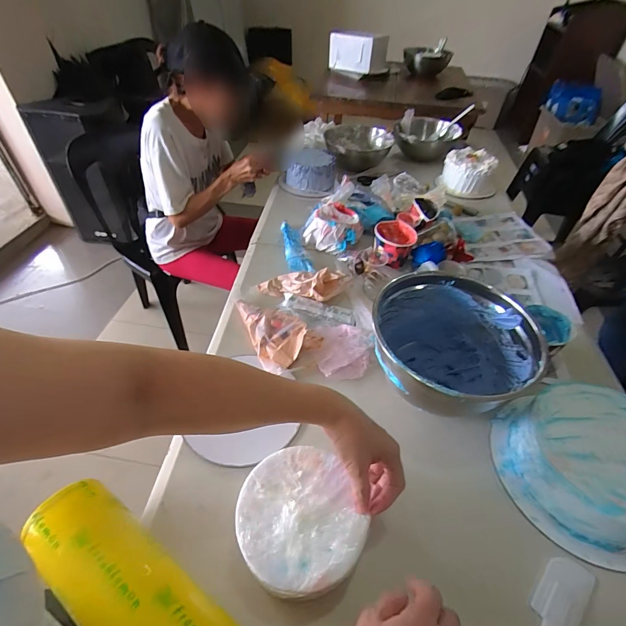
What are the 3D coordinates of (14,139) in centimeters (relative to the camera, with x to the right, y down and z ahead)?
(-138.2, -80.3, 164.1)

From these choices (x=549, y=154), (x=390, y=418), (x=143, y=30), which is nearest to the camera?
(x=390, y=418)

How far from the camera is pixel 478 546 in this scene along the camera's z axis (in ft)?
1.567

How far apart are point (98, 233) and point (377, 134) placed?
1.531 metres

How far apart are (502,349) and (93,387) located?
588mm

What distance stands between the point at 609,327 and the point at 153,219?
4.976 feet

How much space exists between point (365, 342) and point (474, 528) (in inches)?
12.38

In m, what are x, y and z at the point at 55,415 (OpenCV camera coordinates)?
(-0.186, 0.074, 0.257)

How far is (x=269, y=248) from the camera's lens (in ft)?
2.869

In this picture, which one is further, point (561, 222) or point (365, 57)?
point (561, 222)

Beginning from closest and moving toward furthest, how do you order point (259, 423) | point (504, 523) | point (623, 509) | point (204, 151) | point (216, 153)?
point (259, 423)
point (623, 509)
point (504, 523)
point (204, 151)
point (216, 153)

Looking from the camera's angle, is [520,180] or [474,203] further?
[520,180]

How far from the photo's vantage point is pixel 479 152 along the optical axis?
1.085 meters

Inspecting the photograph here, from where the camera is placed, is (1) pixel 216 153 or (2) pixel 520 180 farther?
(2) pixel 520 180

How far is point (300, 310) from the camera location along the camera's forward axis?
71.4 centimetres

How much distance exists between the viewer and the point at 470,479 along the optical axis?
515mm

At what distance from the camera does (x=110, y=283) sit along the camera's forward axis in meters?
2.099

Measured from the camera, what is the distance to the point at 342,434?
0.388 m

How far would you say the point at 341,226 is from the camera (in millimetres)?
821

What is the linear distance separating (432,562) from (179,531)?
13.48 inches

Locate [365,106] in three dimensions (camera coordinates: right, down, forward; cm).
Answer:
(20.9, -81.9, 140.9)

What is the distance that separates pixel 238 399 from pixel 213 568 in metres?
0.244

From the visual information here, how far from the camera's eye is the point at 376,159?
1.165 m
